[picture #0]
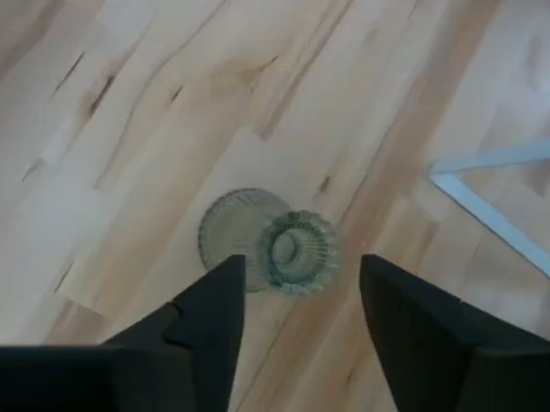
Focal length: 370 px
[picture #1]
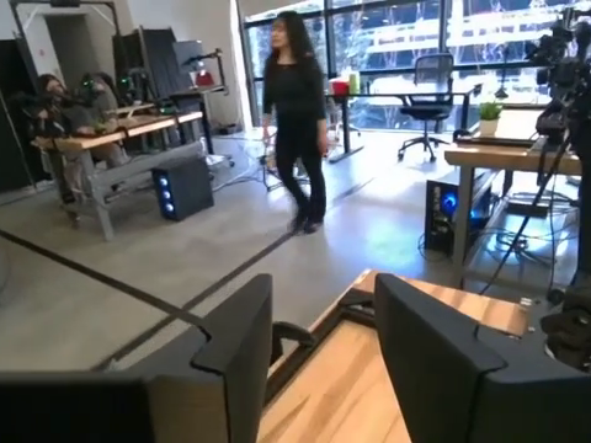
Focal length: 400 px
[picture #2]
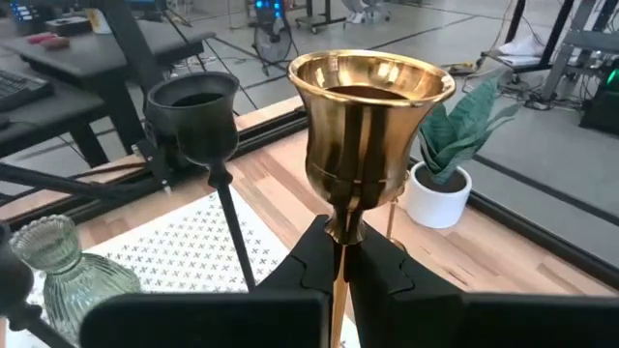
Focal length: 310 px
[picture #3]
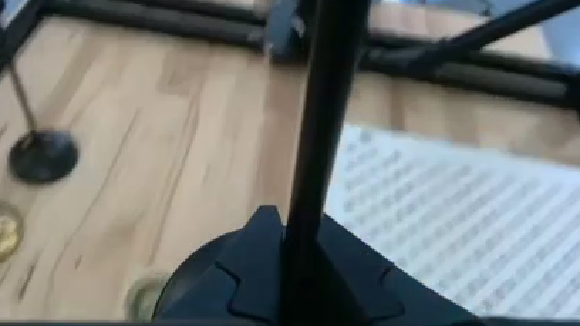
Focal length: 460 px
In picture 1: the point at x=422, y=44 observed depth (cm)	476.6
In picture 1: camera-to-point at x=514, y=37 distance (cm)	426.2
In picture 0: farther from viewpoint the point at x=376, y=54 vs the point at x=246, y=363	point at x=376, y=54
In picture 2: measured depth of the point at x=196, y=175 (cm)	67.5
